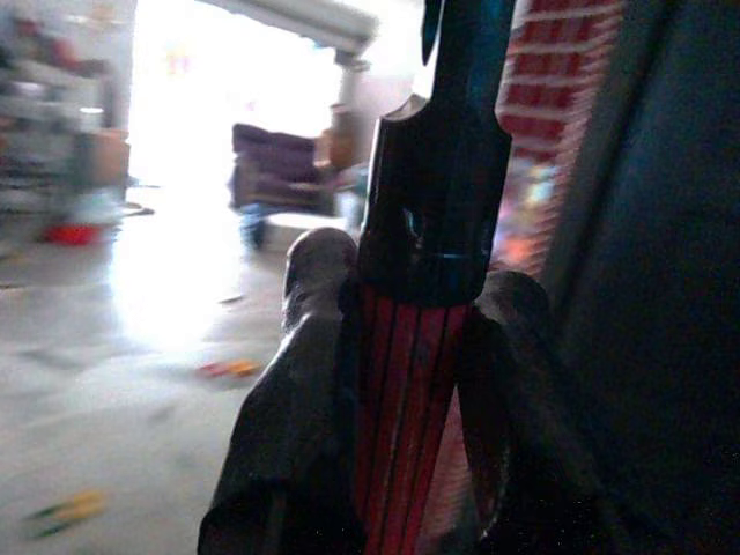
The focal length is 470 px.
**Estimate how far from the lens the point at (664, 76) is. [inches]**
31.8 in

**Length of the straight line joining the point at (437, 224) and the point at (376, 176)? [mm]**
13 mm

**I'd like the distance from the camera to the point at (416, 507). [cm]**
10.1 cm

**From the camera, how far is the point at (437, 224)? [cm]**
7.3 cm

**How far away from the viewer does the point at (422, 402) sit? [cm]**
8.6 cm

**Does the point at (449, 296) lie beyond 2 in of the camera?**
yes

